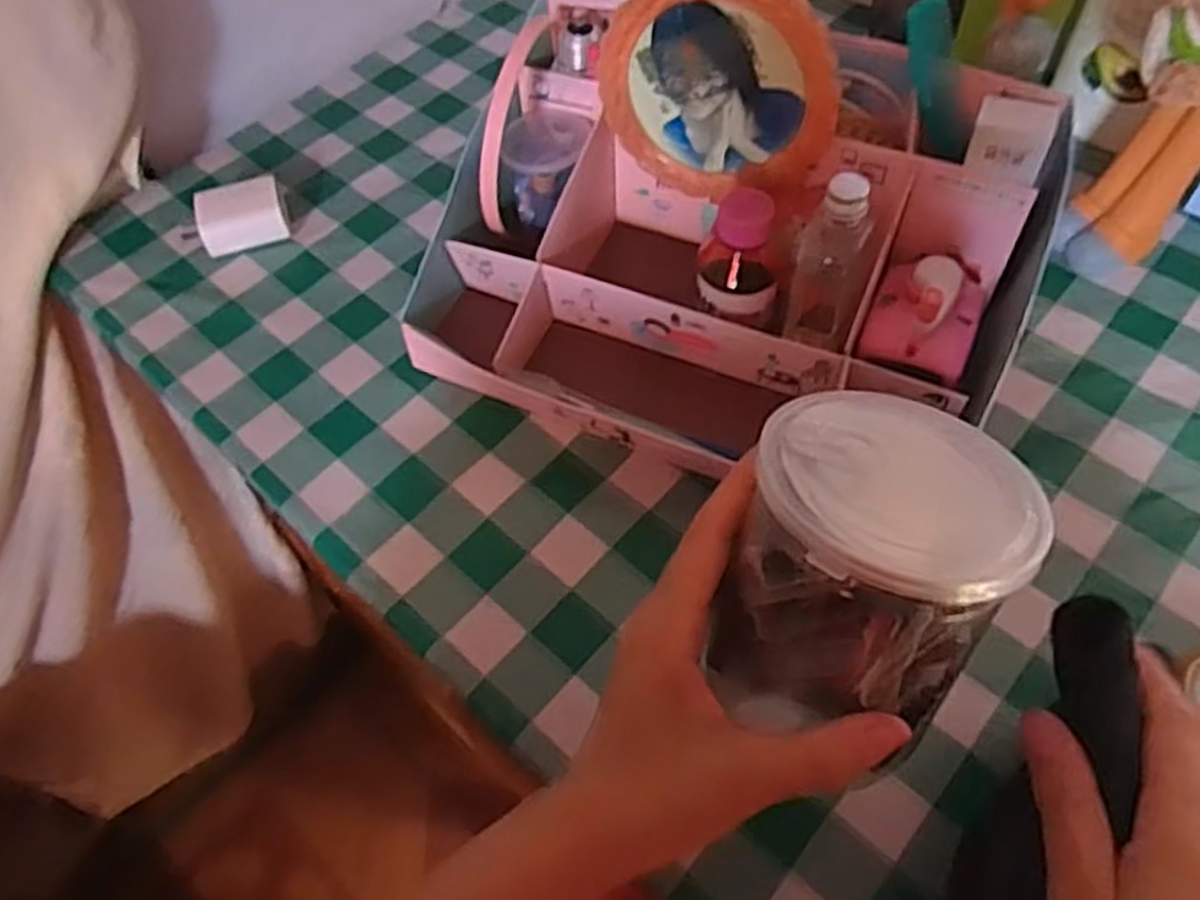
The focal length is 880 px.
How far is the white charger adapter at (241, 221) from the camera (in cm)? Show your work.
Edges: (195, 228), (286, 205)
Actual size ≈ 6.3 cm
Size in pixels = √((286 - 195)² + (228 - 205)²) = 94 px
Distance = focal length × actual size / size in pixels = 880 × 6.3 / 94 = 59.0 cm
